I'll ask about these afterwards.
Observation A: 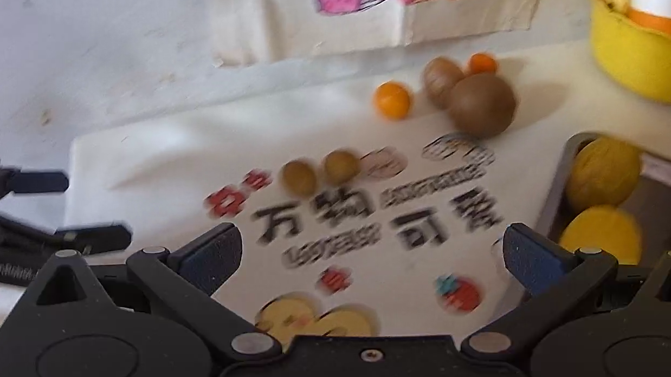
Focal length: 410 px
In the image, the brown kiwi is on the right.
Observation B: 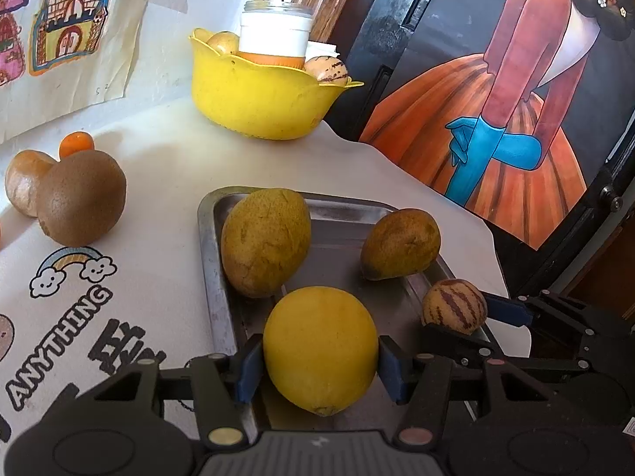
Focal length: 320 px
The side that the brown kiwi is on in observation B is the left.
